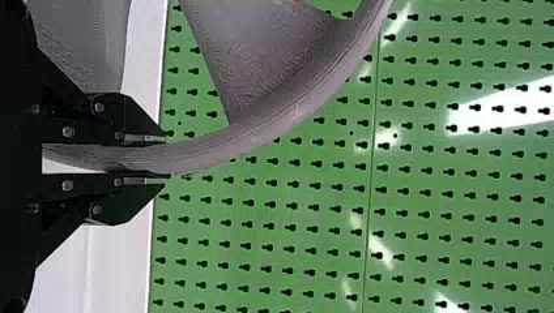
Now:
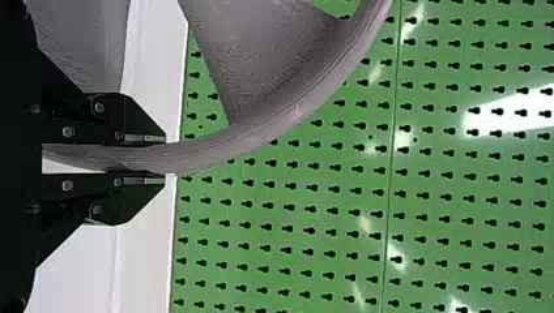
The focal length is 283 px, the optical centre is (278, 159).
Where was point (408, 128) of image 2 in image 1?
[388, 124]
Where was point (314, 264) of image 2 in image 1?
[295, 261]
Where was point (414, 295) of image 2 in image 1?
[395, 290]
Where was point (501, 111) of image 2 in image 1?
[478, 107]
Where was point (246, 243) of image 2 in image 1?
[227, 241]
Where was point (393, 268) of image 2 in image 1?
[374, 263]
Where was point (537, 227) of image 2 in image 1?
[513, 221]
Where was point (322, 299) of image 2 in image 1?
[303, 296]
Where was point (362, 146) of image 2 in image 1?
[343, 142]
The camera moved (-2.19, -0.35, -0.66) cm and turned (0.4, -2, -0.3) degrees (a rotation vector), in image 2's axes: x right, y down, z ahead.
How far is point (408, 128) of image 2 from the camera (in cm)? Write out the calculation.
Same point in image 1: (388, 124)
Lens distortion: small
Without the rotation = (388, 124) rotated by (-0.4, 2, 0.3) degrees = (400, 126)
Parallax in x = 400 - 408 = -8 px, too small to triangulate
Depth ≈ 64.4 cm
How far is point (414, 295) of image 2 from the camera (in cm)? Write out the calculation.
Same point in image 1: (395, 290)
Lens distortion: small
Without the rotation = (395, 290) rotated by (-0.4, 2, 0.3) degrees = (406, 295)
Parallax in x = 406 - 414 = -8 px, too small to triangulate
Depth ≈ 62.4 cm
